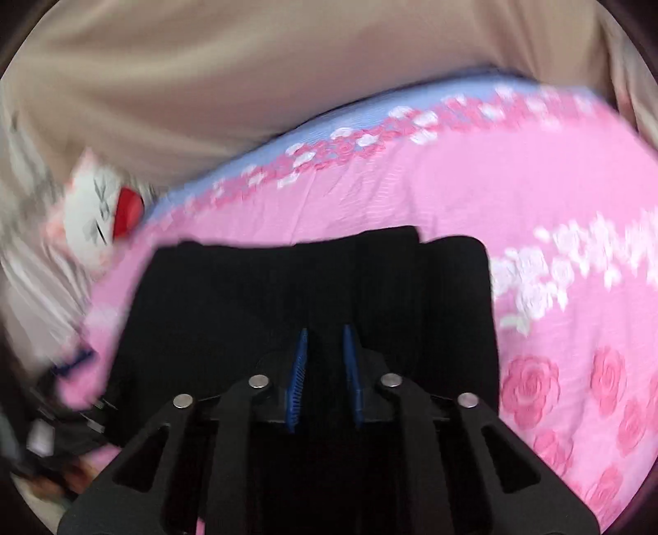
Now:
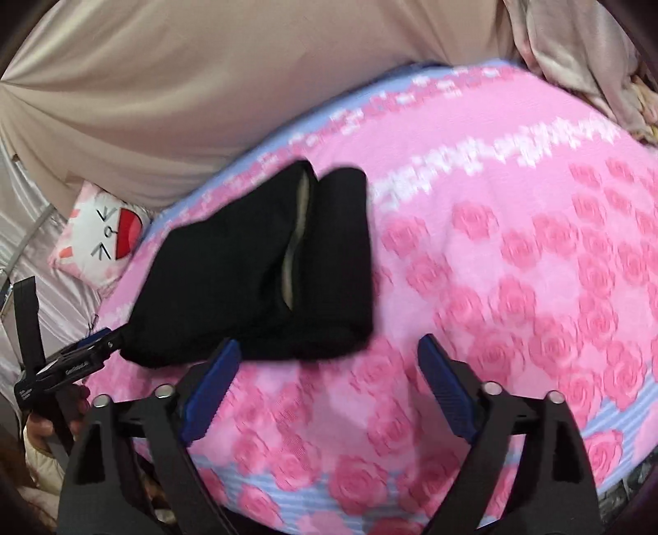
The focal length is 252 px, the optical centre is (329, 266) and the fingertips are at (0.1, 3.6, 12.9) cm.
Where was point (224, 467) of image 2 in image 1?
out of view
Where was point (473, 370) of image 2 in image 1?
out of view
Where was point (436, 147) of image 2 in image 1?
[565, 221]
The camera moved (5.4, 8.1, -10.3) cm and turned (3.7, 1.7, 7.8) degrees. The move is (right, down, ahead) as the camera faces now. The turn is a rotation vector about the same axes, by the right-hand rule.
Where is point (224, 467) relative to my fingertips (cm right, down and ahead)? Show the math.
Match in image 1: out of view, so can't triangulate
Depth by eye: about 12.5 cm
Right of the camera: about -7.5 cm
Down from the camera: about 14.3 cm
From the fingertips = (right, down, depth) - fingertips = (-7.5, 14.3, 12.5) - (0.1, 3.6, 12.9) = (-7.6, 10.7, -0.4) cm
Is that point where the fingertips would close? no
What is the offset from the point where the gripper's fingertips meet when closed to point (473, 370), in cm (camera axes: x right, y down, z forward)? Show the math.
Match in image 1: out of view, so can't triangulate
Depth by eye: about 11.0 cm
Right of the camera: about 7.7 cm
Down from the camera: about 5.5 cm
From the fingertips = (right, down, depth) - fingertips = (7.7, 5.5, 11.0) - (0.1, 3.6, 12.9) = (7.6, 1.9, -1.9) cm
Is that point where the fingertips would close? no
